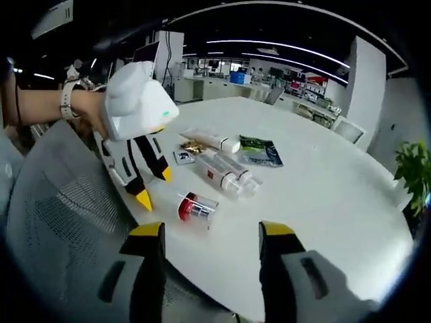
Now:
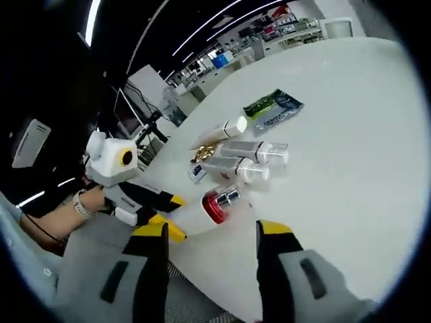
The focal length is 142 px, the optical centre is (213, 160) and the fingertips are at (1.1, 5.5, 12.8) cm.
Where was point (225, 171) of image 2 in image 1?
[213, 172]
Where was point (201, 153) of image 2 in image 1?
[190, 144]
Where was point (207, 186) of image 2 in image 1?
[189, 173]
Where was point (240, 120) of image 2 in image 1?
[236, 144]
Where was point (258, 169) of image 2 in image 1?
[237, 185]
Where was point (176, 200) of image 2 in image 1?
[165, 173]
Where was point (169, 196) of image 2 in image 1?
[164, 166]
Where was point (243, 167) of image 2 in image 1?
[228, 178]
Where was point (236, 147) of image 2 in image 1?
[228, 162]
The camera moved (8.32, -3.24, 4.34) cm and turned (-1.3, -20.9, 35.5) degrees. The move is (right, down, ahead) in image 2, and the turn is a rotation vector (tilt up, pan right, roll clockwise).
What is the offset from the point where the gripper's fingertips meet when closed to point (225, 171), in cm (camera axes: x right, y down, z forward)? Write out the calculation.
Match in image 1: (213, 172)
Lens distortion: small
Corrected for the turn = (213, 172) rotated by (1.3, 20.9, -35.5) degrees = (270, 151)
Parallax in x = 270 - 225 = 45 px
Pixels from centre = 270 - 213 = 57 px
Depth = (focal length × move right - pixels from centre × move ahead) / parallax = (142 × 8.32 - 57 × 4.34) / 45 = (1181.44 - 247.38) / 45 = 934.06 / 45 = 20.8 cm
Right of the camera = (x - centre x) × depth / focal length = (225 - 213) × 20.8 / 142 = 1.8 cm
Down from the camera = (y - centre y) × depth / focal length = (171 - 160) × 20.8 / 142 = 1.6 cm
From the fingertips = (right, down, depth) - fingertips = (1.8, 1.6, 20.8) - (1.1, 5.5, 12.8) = (0.7, -3.9, 8.0) cm
Between the fingers? no
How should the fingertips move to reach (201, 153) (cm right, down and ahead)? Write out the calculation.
Match in image 1: (190, 144)
Lens distortion: small
Corrected for the turn = (190, 144) rotated by (1.3, 20.9, -35.5) degrees = (233, 142)
Parallax in x = 233 - 201 = 32 px
Pixels from centre = 233 - 213 = 20 px
Depth = (focal length × move right - pixels from centre × move ahead) / parallax = (142 × 8.32 - 20 × 4.34) / 32 = (1181.44 - 86.8) / 32 = 1094.64 / 32 = 34.2 cm
Right of the camera = (x - centre x) × depth / focal length = (201 - 213) × 34.2 / 142 = -2.9 cm
Down from the camera = (y - centre y) × depth / focal length = (153 - 160) × 34.2 / 142 = -1.7 cm
From the fingertips = (right, down, depth) - fingertips = (-2.9, -1.7, 34.2) - (1.1, 5.5, 12.8) = (-4.0, -7.2, 21.4) cm
Between the fingers? no
